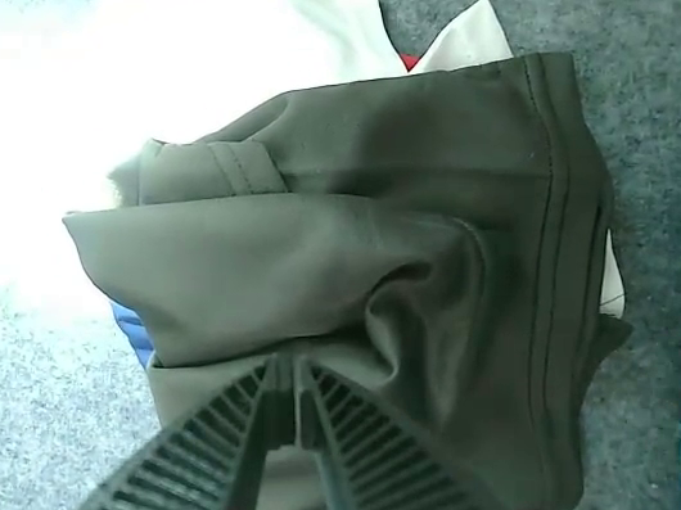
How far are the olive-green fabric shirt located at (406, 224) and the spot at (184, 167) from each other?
about 3.1 in
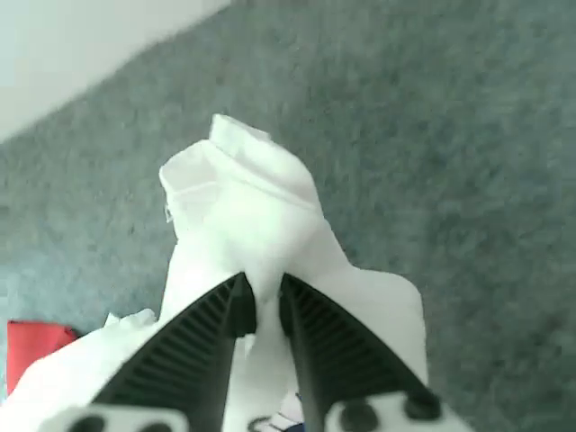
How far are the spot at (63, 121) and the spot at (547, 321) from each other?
about 15.1 in
